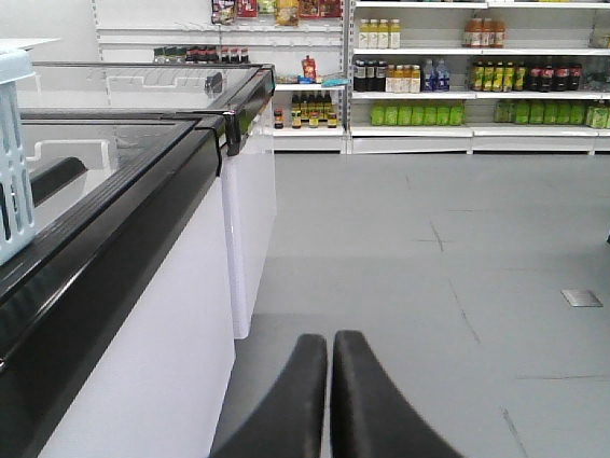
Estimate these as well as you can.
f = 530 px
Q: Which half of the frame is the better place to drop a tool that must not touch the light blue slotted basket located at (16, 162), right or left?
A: Right.
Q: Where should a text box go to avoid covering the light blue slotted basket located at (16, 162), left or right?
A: Right.
